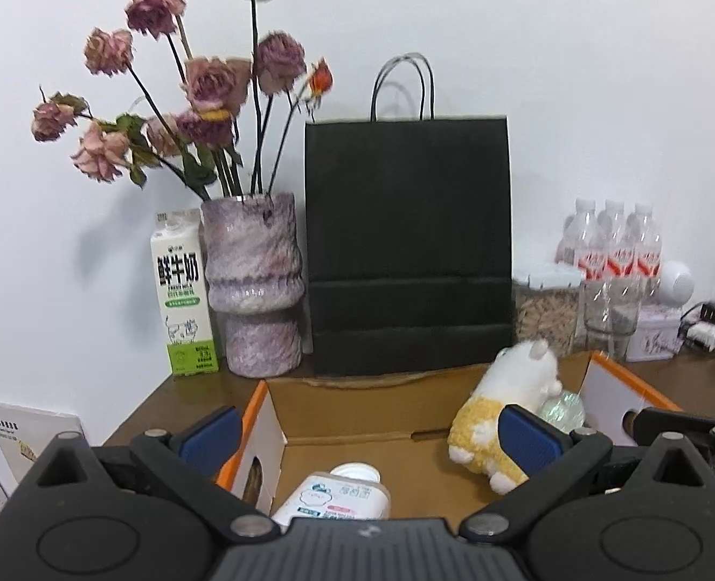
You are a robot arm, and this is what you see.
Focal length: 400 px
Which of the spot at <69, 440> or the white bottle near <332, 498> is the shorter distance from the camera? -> The spot at <69, 440>.
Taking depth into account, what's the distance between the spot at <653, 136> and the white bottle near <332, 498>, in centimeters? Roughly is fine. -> 74 centimeters.
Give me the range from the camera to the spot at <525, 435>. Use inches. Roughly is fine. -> 5 inches.
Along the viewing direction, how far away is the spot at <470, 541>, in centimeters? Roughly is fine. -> 5 centimeters.
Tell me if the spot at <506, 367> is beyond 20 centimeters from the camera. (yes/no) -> Yes.
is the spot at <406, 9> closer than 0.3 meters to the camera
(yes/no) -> No.
